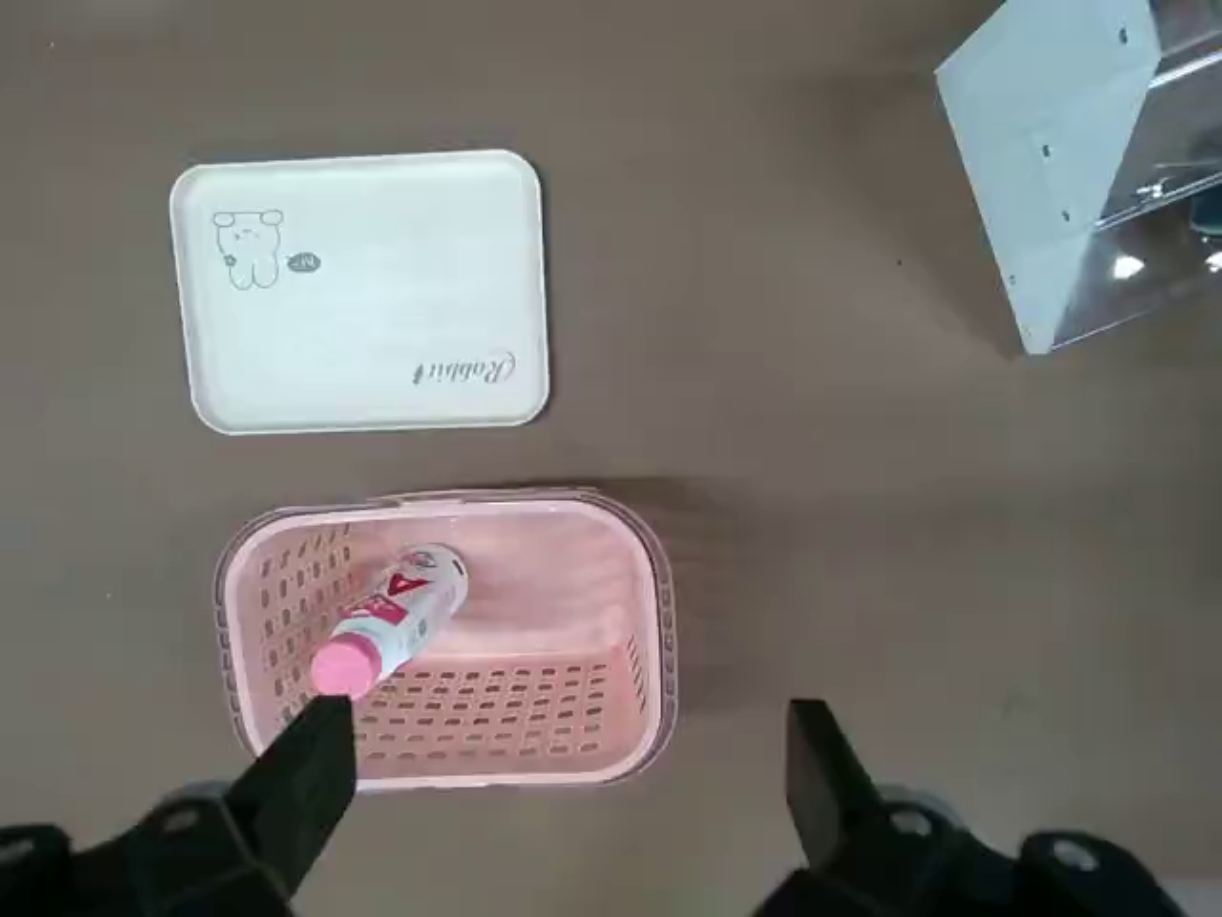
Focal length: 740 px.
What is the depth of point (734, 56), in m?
0.579
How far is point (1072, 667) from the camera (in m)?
0.639
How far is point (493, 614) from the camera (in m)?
0.649
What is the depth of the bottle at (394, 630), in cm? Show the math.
True size ≈ 5.3 cm
Edges: (363, 599), (417, 653)
Size in the image = √((417 - 363)² + (653 - 599)²) = 76 px
Depth = focal length · true size / size in the image = 740 · 5.3 / 76 = 51.6 cm
